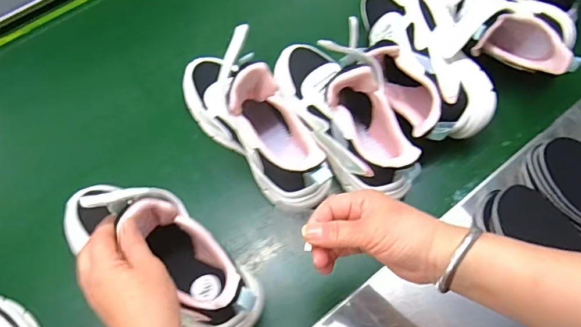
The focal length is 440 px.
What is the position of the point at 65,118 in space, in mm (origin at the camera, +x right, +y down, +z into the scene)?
(-293, -59, 574)

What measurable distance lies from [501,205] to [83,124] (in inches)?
20.20

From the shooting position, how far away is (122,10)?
2.070 feet

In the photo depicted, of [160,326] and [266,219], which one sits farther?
[266,219]

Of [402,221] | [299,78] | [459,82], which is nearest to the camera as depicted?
[402,221]

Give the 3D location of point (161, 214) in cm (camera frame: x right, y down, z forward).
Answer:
(-11.9, 4.7, 40.6)

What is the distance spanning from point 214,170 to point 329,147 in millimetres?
149

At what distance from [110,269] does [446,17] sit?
1.506 feet

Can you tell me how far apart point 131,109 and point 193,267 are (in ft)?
0.808

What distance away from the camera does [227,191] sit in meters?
0.544

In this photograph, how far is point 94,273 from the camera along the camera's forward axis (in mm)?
343

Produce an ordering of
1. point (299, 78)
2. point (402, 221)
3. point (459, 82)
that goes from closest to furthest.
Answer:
point (402, 221) → point (459, 82) → point (299, 78)

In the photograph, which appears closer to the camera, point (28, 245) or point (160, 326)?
point (160, 326)

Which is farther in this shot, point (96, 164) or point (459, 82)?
point (96, 164)

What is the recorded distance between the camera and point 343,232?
330 mm

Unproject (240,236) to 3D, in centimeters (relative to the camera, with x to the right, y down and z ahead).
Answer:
(-5.9, 8.6, 52.0)

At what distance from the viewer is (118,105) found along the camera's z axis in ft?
1.921

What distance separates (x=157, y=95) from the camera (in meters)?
0.591

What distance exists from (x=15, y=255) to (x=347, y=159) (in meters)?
0.413

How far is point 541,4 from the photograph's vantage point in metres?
0.566

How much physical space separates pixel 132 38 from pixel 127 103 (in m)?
0.101

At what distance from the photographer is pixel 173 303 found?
336mm

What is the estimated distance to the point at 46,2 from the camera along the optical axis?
630 millimetres
